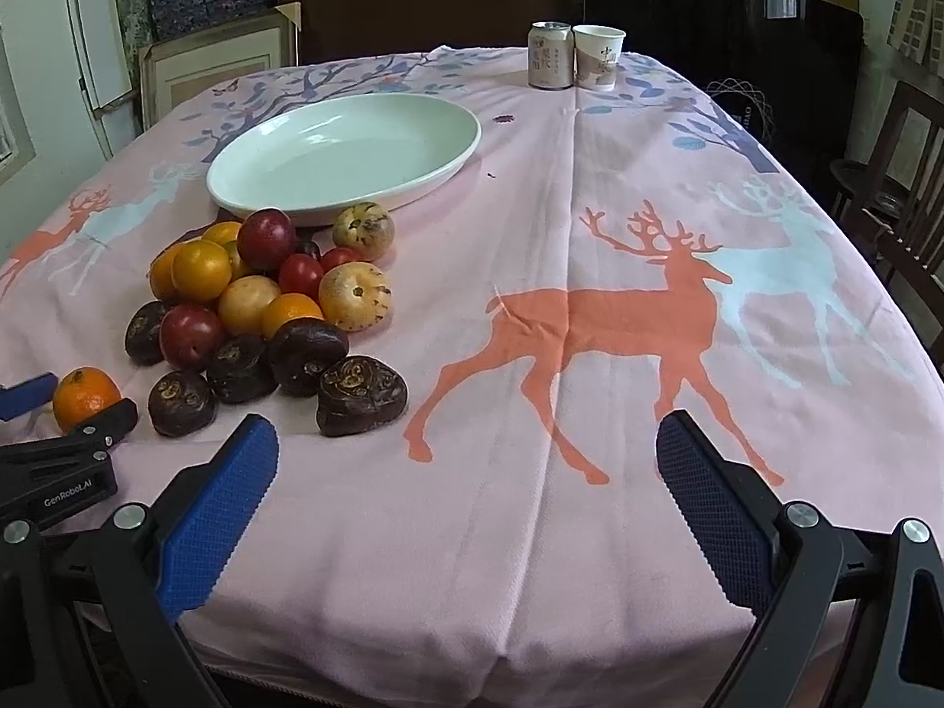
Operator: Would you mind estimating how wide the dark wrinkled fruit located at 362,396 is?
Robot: 4.2 centimetres
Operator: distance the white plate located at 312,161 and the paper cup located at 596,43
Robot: 39.1 centimetres
